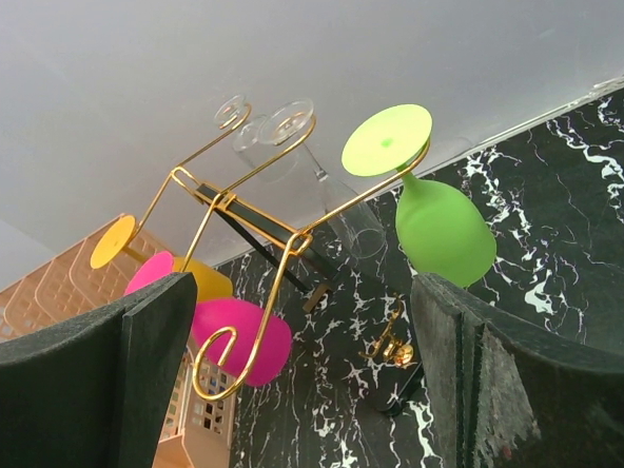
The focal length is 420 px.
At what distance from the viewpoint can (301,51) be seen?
0.609 meters

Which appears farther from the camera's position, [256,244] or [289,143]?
[256,244]

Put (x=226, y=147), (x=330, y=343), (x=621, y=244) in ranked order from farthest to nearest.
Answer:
(x=226, y=147), (x=330, y=343), (x=621, y=244)

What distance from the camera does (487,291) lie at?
509 millimetres

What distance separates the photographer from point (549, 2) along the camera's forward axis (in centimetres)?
54.1

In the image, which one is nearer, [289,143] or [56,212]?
[289,143]

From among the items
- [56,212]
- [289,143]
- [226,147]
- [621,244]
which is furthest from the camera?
[56,212]

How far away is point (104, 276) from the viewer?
2.075 ft

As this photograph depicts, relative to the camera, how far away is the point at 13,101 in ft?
2.261

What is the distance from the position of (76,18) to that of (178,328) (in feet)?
2.108

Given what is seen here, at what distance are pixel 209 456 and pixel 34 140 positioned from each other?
0.614 meters

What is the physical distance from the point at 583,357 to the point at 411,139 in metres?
0.251

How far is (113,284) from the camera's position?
2.104 ft

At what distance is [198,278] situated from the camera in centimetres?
54.9

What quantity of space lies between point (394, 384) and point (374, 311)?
0.109 m

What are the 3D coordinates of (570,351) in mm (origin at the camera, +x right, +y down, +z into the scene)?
(47, 21, 73)

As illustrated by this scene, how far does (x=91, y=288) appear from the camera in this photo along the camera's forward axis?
606 mm

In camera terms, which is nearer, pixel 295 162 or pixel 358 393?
pixel 358 393

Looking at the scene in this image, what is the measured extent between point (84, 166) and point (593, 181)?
32.59 inches

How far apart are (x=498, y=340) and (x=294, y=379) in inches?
21.74

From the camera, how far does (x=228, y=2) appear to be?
0.569 m

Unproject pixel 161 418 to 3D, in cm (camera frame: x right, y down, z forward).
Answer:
(-4.4, 5.4, 12.1)

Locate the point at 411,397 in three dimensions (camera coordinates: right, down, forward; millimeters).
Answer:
(117, 192, 482)
